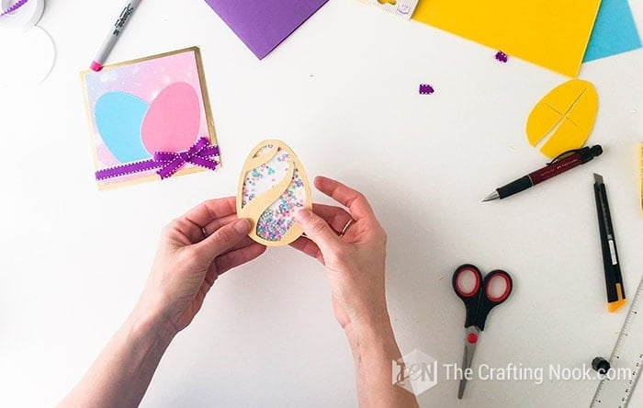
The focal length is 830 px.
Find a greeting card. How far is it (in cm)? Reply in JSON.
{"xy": [151, 119], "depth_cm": 89.7}
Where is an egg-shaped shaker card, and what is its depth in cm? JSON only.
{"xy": [273, 193], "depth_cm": 84.0}
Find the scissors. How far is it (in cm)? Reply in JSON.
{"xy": [478, 305], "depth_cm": 86.8}
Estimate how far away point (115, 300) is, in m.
0.895
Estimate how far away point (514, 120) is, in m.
0.882
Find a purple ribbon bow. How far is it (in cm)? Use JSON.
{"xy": [168, 162], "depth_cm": 89.3}
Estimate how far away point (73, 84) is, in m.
0.907
